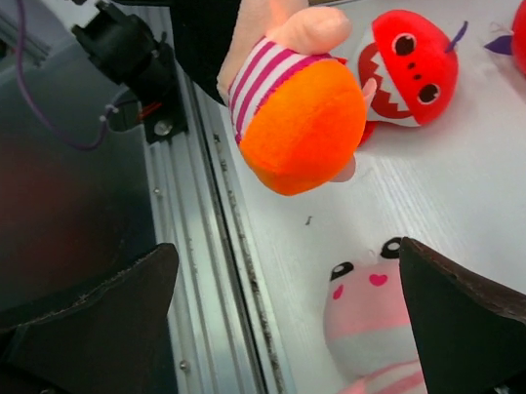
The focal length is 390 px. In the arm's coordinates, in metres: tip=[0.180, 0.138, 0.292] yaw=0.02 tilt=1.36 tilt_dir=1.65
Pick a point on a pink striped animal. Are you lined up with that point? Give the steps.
Pink striped animal: pixel (369, 336)
Where the gripper would land, going straight down: (367, 329)
Offset right in the image ≈ 0.001 m
Offset up in the image ≈ -0.006 m
Image right, in the arm's axes = (cos(yaw), sin(yaw)) = (cos(0.02), sin(0.02)) = (1.000, 0.020)
Image up, in the arm's axes = (-sin(yaw), cos(yaw)) = (-0.020, 1.000)
Move = offset right * image right + offset up * image up = 0.001 * (1.000, 0.020) + (-0.006) * (-0.020, 1.000) = (0.001, -0.006) m
Goal = tip + move = (0.180, 0.138) + (0.001, -0.006) = (0.181, 0.132) m
Length of the move = sqrt(0.001^2 + (-0.006)^2) = 0.006 m
Lined up (within 0.02 m)? 0.006 < 0.02, so yes
